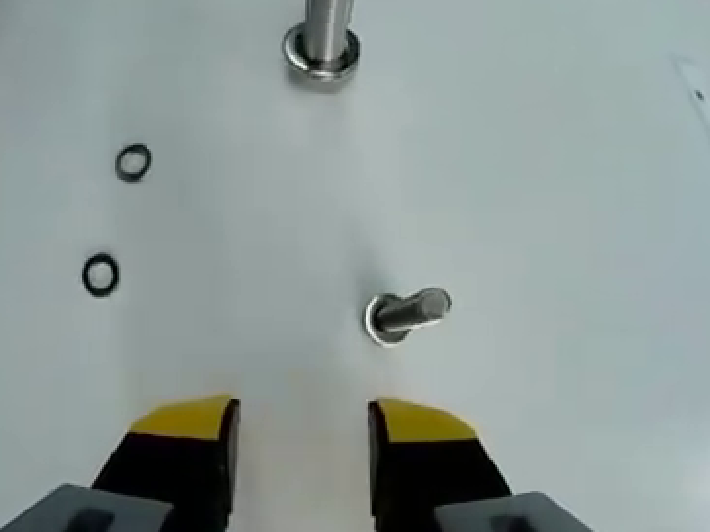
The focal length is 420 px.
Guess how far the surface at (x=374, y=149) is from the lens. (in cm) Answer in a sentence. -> Looking through the camera, the surface at (x=374, y=149) is about 18.1 cm away.
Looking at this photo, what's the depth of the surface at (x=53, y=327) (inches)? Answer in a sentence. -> Seen from the camera, the surface at (x=53, y=327) lies at a depth of 5.5 in.
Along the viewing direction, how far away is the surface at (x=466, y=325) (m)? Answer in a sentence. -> The distance from the camera to the surface at (x=466, y=325) is 0.171 m.
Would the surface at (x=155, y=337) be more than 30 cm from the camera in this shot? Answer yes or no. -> No
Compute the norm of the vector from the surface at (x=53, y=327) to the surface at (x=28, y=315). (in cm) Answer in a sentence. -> The actual distance between the surface at (x=53, y=327) and the surface at (x=28, y=315) is close to 1.5 cm.
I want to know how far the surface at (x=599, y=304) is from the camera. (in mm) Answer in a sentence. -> In camera coordinates, the surface at (x=599, y=304) has a depth of 185 mm.
